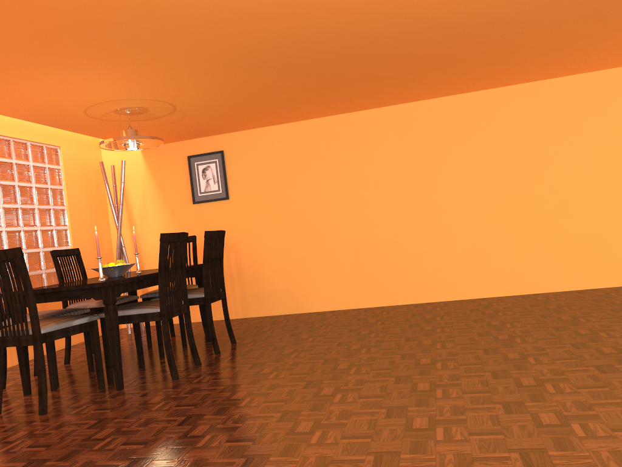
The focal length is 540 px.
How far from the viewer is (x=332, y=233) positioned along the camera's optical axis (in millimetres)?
4781

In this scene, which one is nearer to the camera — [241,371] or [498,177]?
[241,371]

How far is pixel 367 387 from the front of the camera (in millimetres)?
2381

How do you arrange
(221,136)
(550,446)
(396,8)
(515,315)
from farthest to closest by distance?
(221,136) → (515,315) → (396,8) → (550,446)

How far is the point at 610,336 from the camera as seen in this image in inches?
109

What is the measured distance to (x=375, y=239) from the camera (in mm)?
4696

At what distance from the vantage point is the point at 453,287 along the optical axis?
14.9 feet

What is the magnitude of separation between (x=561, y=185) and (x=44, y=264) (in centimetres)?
423

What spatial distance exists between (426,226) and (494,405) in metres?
2.74

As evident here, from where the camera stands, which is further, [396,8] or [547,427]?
[396,8]

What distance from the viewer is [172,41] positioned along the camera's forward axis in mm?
2628

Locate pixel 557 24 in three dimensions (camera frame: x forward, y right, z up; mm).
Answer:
(3043, 1392, 1182)

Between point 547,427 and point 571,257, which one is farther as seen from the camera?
point 571,257

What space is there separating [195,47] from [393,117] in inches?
90.1

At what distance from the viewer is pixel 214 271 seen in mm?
3642

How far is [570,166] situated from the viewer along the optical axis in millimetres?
4322

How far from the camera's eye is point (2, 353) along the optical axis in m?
3.18

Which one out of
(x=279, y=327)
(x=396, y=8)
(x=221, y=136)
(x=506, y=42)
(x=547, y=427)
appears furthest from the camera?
(x=221, y=136)

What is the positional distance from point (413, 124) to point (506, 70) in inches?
35.8

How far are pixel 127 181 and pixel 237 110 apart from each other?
1683 mm

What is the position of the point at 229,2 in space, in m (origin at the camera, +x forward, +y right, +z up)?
(2.28, -0.35, 0.98)

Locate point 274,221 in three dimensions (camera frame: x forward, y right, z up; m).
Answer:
(4.90, -0.33, 0.11)

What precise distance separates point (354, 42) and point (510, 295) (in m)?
2.59
